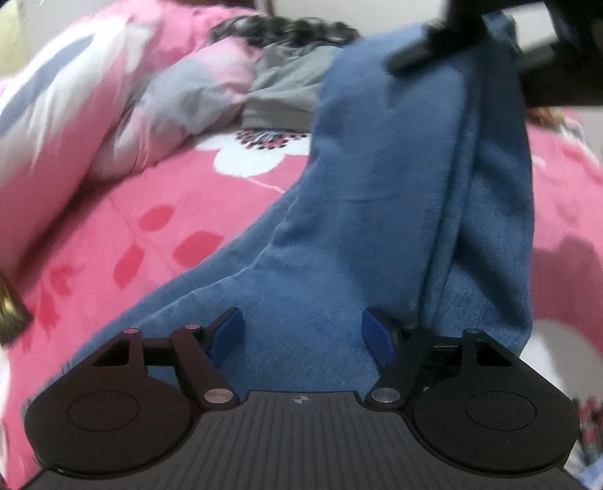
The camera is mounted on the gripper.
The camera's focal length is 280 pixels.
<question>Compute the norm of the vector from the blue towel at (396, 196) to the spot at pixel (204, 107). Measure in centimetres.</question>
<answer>34 centimetres</answer>
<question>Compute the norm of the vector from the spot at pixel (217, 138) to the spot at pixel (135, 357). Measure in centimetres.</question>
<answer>38 centimetres</answer>
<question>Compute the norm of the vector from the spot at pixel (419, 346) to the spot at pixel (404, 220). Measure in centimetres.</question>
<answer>6 centimetres</answer>
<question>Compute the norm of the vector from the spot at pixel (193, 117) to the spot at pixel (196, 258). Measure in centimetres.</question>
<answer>24 centimetres</answer>
